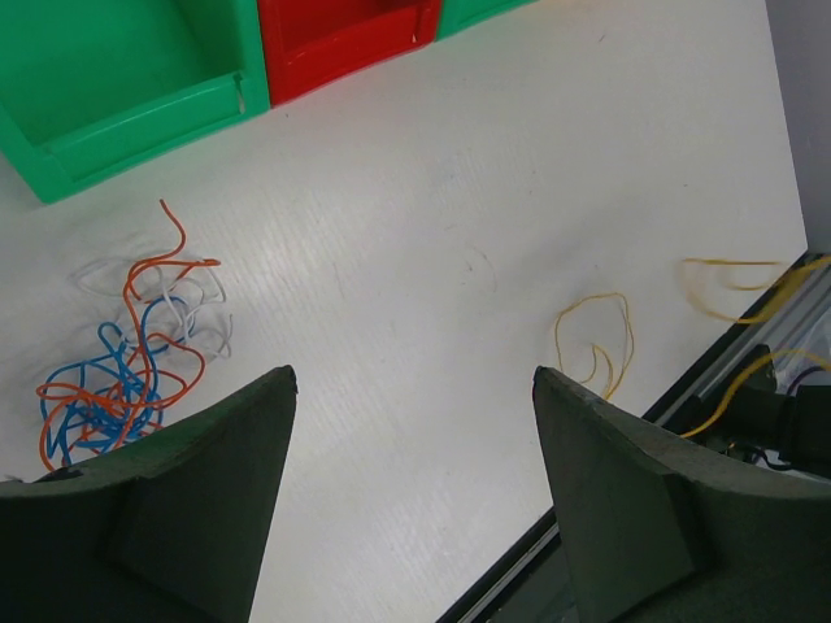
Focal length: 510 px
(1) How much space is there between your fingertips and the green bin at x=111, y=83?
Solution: 23.6 cm
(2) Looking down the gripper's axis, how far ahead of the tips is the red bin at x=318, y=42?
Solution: 20.4 cm
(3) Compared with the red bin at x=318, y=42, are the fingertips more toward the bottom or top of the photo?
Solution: Bottom
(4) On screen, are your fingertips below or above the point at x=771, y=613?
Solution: Above
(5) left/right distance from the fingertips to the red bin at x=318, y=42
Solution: Left: 5.2 cm
